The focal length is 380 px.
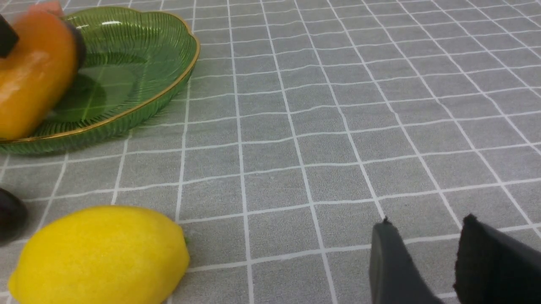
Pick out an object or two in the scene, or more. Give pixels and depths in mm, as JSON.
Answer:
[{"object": "dimpled lemon", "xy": [99, 255], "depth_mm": 185}]

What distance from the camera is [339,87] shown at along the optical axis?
1.266 ft

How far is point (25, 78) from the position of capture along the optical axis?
29.6 cm

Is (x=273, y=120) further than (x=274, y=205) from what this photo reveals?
Yes

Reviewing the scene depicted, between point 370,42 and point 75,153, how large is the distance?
335 mm

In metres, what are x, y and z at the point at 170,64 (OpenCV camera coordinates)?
(-0.116, -0.102, 0.413)

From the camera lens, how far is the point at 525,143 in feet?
1.029

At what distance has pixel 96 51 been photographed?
1.474 ft

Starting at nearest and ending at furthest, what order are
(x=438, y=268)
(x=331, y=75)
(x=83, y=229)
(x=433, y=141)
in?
(x=83, y=229)
(x=438, y=268)
(x=433, y=141)
(x=331, y=75)

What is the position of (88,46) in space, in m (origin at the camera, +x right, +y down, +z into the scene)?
(-0.221, -0.131, 0.448)

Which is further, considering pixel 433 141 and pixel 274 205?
pixel 433 141

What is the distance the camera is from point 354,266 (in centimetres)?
23.8

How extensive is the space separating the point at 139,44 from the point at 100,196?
0.749 feet

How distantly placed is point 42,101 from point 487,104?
15.20 inches

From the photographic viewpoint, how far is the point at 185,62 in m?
0.386

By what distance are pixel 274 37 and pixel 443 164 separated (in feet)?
0.876

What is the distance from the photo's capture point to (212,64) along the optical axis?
0.429 m

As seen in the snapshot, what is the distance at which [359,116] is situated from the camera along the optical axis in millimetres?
349
